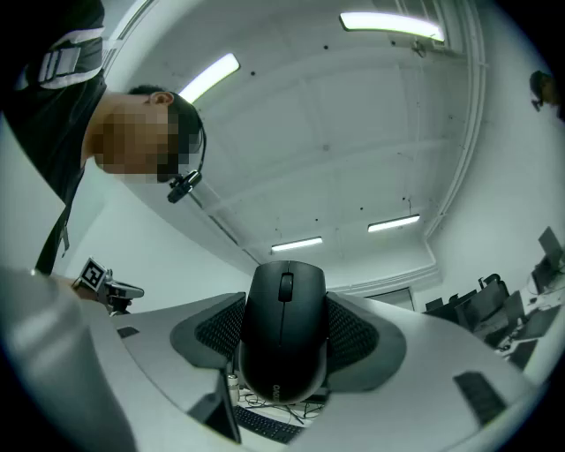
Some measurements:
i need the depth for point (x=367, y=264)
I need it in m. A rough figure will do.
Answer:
3.26m
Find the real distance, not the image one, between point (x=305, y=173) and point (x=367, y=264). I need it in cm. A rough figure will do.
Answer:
296cm
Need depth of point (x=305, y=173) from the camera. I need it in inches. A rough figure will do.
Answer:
85in
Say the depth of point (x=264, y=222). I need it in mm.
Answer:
3279mm
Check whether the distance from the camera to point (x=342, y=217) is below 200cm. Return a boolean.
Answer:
false
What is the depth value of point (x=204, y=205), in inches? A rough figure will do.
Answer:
116in
